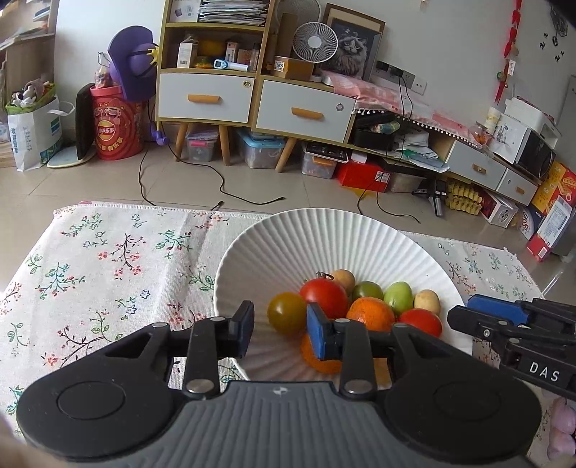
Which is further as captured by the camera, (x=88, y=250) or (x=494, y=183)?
(x=494, y=183)

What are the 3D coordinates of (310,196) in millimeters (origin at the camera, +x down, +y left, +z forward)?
(-192, -116, 1017)

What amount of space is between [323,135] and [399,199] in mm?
479

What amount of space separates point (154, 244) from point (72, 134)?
137.2 centimetres

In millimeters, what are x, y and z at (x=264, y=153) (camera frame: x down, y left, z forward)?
(-385, 63, 1065)

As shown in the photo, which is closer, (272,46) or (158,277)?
(158,277)

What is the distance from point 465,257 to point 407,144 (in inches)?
35.08

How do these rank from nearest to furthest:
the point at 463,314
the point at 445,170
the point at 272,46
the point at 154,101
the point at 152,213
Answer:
the point at 463,314
the point at 152,213
the point at 272,46
the point at 154,101
the point at 445,170

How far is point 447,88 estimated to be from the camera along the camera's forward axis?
1.040 m

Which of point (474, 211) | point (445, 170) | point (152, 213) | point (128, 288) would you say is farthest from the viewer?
point (474, 211)

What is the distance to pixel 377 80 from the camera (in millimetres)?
1047

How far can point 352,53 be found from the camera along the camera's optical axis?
3.120 feet

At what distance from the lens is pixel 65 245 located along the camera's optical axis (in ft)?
0.704

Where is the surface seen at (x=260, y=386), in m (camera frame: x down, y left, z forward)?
(0.035, 0.005, 0.061)

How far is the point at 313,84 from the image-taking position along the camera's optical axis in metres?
0.851

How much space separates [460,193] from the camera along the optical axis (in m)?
1.198

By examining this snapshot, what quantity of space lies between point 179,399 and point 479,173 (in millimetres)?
1549

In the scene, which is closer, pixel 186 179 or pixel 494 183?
pixel 186 179

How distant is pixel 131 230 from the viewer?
0.250 metres

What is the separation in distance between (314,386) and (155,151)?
49.58 inches

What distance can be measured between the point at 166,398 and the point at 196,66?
106.1 cm

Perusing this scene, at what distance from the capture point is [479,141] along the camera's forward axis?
1092 millimetres

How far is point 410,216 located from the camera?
1070 mm
